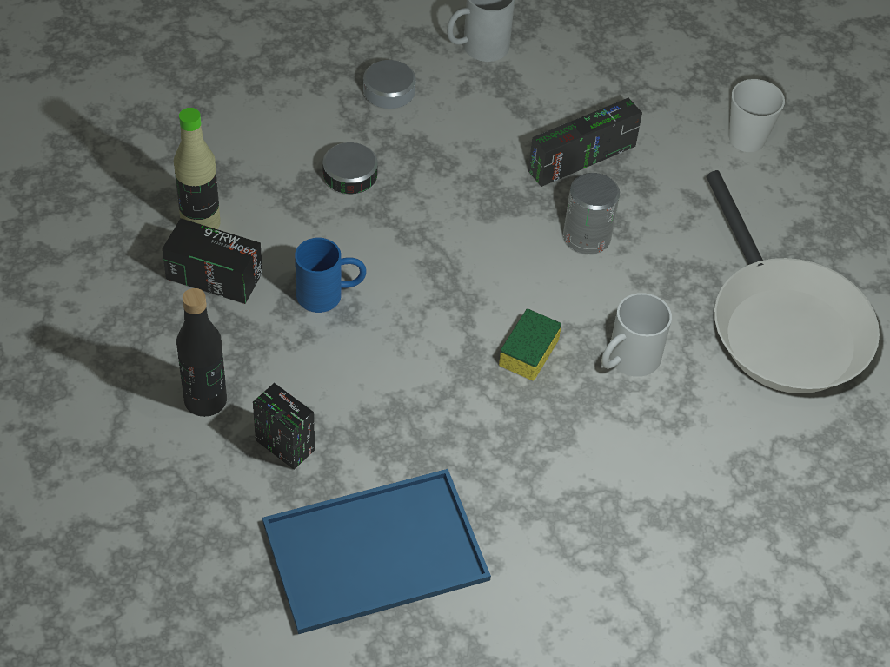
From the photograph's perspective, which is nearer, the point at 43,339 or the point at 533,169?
the point at 43,339

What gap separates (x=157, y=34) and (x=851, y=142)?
1.16 meters

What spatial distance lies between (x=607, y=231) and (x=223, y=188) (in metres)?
0.60

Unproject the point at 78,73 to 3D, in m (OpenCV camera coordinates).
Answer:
(-0.597, -0.424, 2.753)

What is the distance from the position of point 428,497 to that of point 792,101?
986 mm

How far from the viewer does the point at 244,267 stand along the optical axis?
243.2 centimetres

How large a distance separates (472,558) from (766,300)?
635 mm

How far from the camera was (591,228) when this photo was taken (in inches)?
99.19

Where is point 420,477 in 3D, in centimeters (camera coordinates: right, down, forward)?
(-3.4, 19.6, 230.1)

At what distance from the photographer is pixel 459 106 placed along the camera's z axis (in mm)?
2749

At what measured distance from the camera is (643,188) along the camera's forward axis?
2.66 m

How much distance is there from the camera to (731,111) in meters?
2.68

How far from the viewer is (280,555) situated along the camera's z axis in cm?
222.8

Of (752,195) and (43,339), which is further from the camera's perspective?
(752,195)

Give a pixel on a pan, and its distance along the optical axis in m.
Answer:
(791,316), 2.512 m

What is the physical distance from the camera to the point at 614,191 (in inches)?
98.56

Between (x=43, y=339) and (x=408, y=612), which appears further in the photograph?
(x=43, y=339)

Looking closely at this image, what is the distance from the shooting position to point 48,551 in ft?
7.28
